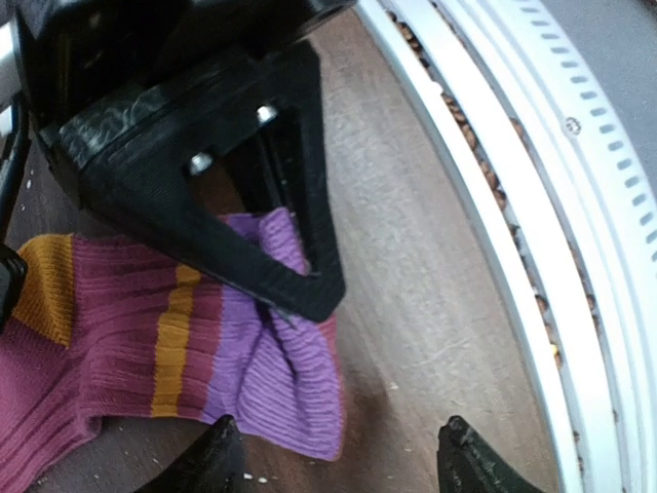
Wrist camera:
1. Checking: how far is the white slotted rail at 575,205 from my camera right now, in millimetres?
140 millimetres
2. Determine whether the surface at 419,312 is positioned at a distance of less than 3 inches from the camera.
nope
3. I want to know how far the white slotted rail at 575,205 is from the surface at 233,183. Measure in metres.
0.158 metres
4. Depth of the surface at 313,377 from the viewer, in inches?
4.2 inches
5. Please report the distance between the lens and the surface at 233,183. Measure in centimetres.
13.2 centimetres
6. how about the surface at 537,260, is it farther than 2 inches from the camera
yep
